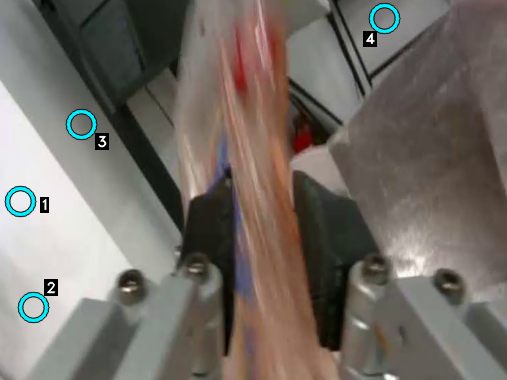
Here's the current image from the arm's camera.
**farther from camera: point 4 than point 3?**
yes

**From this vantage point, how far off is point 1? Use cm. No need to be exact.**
72cm

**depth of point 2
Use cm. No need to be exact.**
82cm

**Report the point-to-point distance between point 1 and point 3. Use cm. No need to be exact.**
19cm

